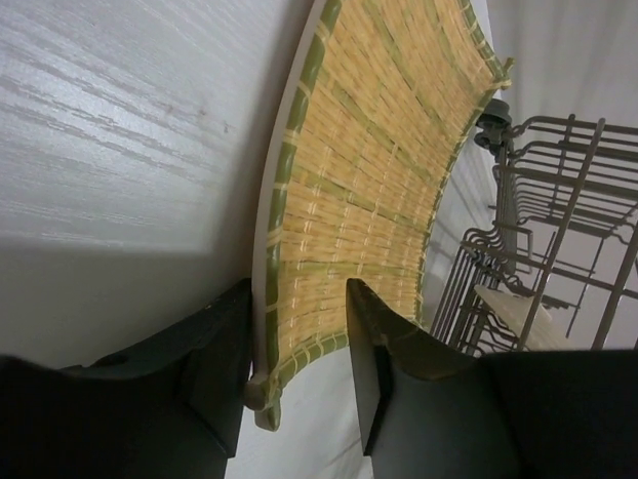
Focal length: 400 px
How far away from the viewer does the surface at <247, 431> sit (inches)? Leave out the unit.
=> 7.2
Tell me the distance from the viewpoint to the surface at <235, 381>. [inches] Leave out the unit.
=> 4.2
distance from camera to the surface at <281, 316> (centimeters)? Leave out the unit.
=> 15.0
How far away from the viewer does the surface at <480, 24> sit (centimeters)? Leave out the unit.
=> 29.1
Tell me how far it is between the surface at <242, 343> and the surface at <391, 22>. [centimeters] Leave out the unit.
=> 14.0
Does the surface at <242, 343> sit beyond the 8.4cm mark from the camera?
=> Yes.
